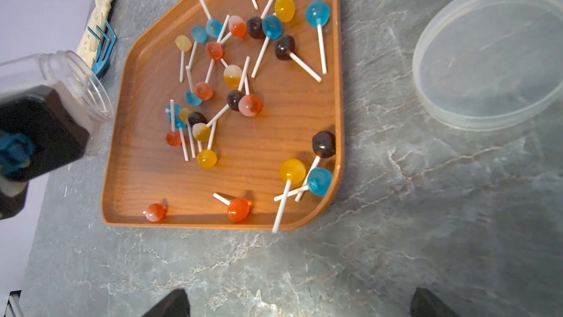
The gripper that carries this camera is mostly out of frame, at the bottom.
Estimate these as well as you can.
- the lid relative to the jaws, all three axes please
- 8.6 cm to the right, then 8.6 cm up, then 4.7 cm forward
- You're trying to reach the tray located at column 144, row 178. Move left or right?
- Left
